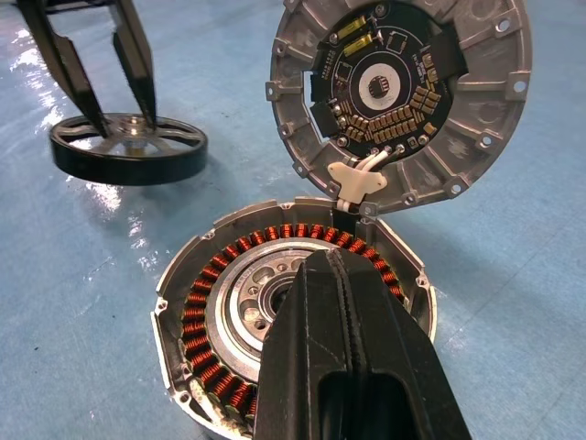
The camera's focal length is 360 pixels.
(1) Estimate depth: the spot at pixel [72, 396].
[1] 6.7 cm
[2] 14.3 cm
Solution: 2
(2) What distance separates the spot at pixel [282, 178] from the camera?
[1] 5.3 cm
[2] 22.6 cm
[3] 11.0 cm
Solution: 2
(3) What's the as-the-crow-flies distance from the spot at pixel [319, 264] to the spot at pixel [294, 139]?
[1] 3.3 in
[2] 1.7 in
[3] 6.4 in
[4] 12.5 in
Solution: 1
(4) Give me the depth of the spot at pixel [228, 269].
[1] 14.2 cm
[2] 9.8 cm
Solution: 1
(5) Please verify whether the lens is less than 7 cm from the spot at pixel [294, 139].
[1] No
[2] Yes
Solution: 1
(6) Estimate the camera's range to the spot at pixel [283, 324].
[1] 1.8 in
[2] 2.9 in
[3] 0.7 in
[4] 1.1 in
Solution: 2
